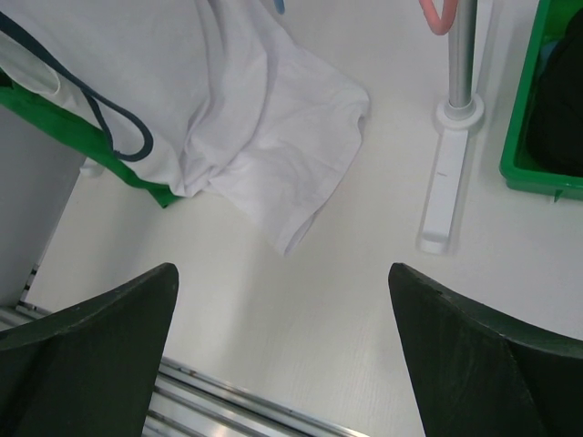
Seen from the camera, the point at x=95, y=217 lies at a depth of 0.64 metres.
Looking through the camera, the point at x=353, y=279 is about 0.44 metres away.
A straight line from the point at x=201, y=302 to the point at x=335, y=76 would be 0.40 metres long.
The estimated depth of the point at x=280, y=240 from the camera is 0.50 metres.
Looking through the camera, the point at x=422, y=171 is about 0.46 metres away.
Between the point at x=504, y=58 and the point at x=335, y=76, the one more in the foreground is the point at x=504, y=58.
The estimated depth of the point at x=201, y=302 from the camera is 0.51 metres.
